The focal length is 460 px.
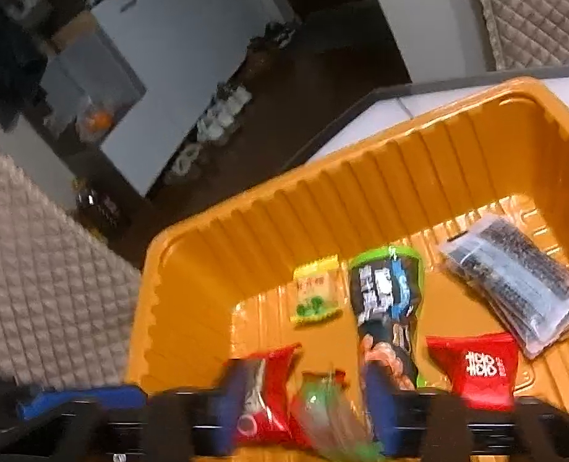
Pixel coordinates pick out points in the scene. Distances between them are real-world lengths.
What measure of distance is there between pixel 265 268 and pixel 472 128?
0.528 ft

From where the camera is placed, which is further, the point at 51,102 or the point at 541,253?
the point at 51,102

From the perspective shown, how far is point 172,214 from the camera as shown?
2.027m

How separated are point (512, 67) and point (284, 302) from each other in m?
0.850

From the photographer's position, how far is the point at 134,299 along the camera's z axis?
2.958 feet

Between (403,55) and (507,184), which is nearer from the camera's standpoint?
(507,184)

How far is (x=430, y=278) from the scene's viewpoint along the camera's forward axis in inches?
10.40

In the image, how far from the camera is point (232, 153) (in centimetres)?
213.4

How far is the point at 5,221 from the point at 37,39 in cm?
157.4

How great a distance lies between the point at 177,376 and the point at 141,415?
0.180m

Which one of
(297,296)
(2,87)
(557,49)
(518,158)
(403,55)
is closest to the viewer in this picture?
(518,158)

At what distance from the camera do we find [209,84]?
2.430m

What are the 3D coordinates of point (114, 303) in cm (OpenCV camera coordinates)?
(-34.0, 14.0, 87.1)

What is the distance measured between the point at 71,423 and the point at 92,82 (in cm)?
229.8

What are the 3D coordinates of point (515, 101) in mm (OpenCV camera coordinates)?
(132, -77, 237)

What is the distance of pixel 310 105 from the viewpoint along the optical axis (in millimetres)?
2073

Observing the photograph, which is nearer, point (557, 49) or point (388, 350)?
point (388, 350)

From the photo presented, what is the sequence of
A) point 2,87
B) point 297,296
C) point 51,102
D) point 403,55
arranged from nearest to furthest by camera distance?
point 297,296 < point 403,55 < point 2,87 < point 51,102

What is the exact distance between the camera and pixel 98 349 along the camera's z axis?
842mm

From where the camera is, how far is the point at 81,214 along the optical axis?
2.119 meters

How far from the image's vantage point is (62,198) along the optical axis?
209.0cm

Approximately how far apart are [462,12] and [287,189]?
3.571ft

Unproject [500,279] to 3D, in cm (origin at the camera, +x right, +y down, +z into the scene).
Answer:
(10.7, 2.3, 21.2)
